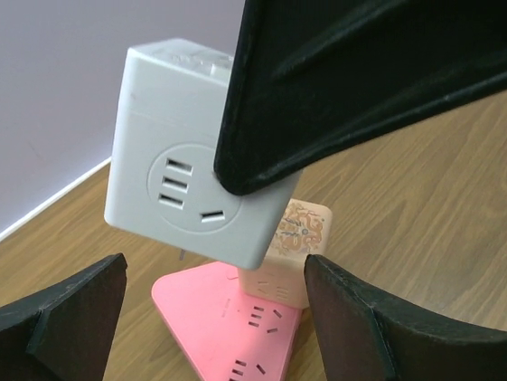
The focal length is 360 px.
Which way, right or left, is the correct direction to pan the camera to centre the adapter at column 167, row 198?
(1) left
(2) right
1
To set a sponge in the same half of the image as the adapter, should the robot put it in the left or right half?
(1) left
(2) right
1
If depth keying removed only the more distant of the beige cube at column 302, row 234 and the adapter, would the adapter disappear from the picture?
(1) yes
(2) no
2
